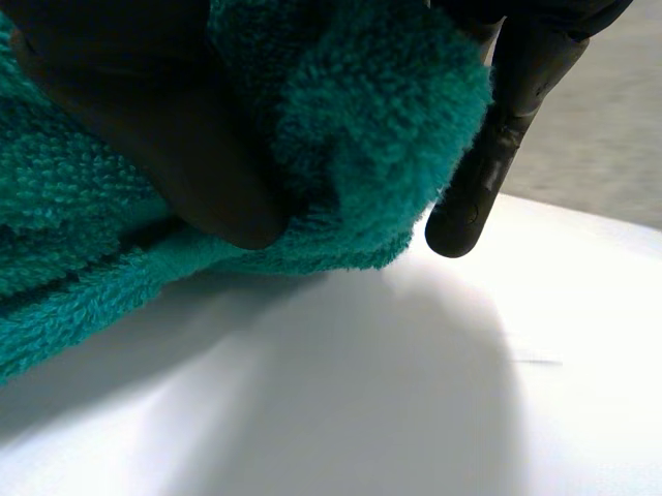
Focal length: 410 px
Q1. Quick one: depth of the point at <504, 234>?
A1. 12.5 inches

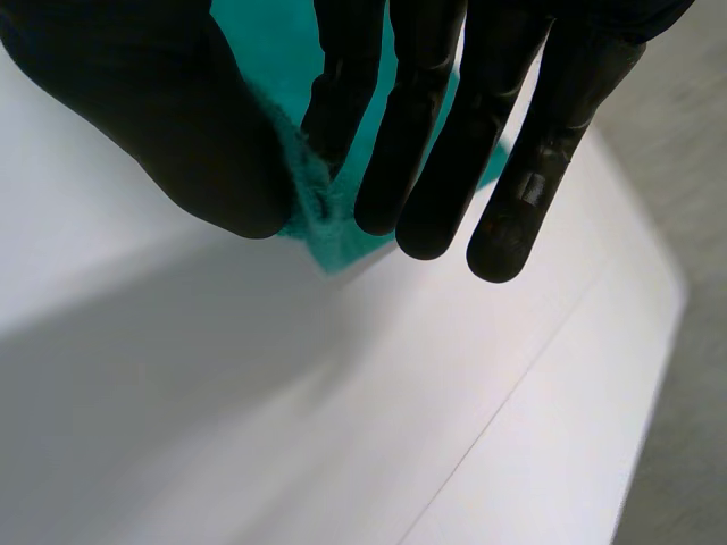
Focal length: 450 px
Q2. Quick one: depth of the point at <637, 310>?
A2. 19.2 inches

